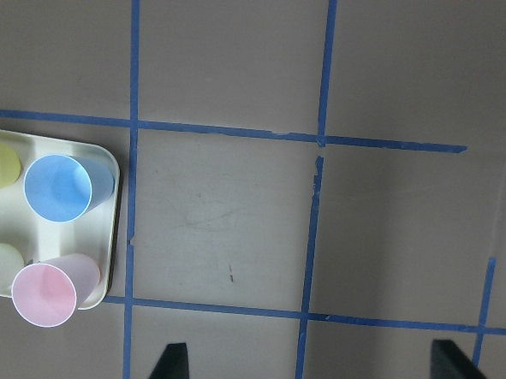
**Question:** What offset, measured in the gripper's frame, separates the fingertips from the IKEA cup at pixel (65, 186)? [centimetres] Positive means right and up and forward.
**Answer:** (-27.7, +4.8, +34.3)

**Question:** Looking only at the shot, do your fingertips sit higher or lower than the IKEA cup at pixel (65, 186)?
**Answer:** lower

